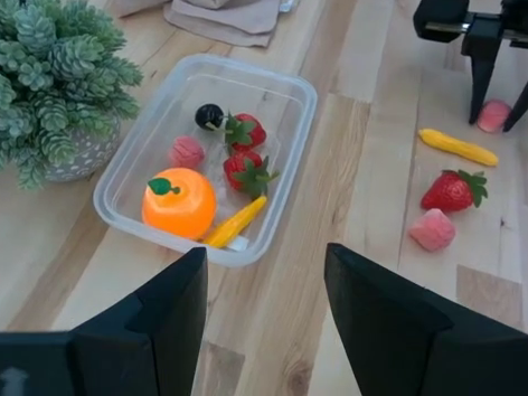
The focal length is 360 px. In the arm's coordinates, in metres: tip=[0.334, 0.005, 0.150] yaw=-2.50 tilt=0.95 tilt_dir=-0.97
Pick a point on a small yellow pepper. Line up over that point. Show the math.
Small yellow pepper: pixel (225, 233)
Where the gripper would land: (234, 359)
Offset right in the image ≈ -0.007 m
Offset up in the image ≈ 0.086 m
Image right, in the arm's axes = (cos(yaw), sin(yaw)) = (cos(-2.50), sin(-2.50)) = (-0.801, -0.598)
Image up, in the arm's axes = (-sin(yaw), cos(yaw)) = (0.598, -0.801)
Move = offset right × image right + offset up × image up = -0.007 × (-0.801, -0.598) + 0.086 × (0.598, -0.801) = (0.057, -0.065) m
Goal = tip + move = (0.334, 0.005) + (0.057, -0.065) = (0.391, -0.060) m
Distance to move = √(0.057² + (-0.065)²) = 0.086 m
Already lined up (within 0.02 m)? 0.086 ≥ 0.02, so no
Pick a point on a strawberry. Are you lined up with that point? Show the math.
Strawberry: pixel (456, 190)
Where the gripper would land: (234, 359)
Offset right in the image ≈ 0.170 m
Offset up in the image ≈ 0.114 m
Image right, in the arm's axes = (cos(yaw), sin(yaw)) = (cos(-2.50), sin(-2.50)) = (-0.801, -0.598)
Image up, in the arm's axes = (-sin(yaw), cos(yaw)) = (0.598, -0.801)
Move = offset right × image right + offset up × image up = 0.170 × (-0.801, -0.598) + 0.114 × (0.598, -0.801) = (-0.068, -0.193) m
Goal = tip + move = (0.334, 0.005) + (-0.068, -0.193) = (0.266, -0.188) m
Distance to move = √((-0.068)² + (-0.193)²) = 0.205 m
Lined up (within 0.02 m)? 0.205 ≥ 0.02, so no
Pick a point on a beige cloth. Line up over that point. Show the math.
Beige cloth: pixel (231, 17)
Where the gripper would land: (234, 359)
Offset right in the image ≈ -0.004 m
Offset up in the image ≈ 0.346 m
Image right, in the arm's axes = (cos(yaw), sin(yaw)) = (cos(-2.50), sin(-2.50)) = (-0.801, -0.598)
Image up, in the arm's axes = (-sin(yaw), cos(yaw)) = (0.598, -0.801)
Move = offset right × image right + offset up × image up = -0.004 × (-0.801, -0.598) + 0.346 × (0.598, -0.801) = (0.210, -0.275) m
Goal = tip + move = (0.334, 0.005) + (0.210, -0.275) = (0.544, -0.270) m
Distance to move = √(0.210² + (-0.275)²) = 0.346 m
Already lined up (within 0.02 m)? 0.346 ≥ 0.02, so no
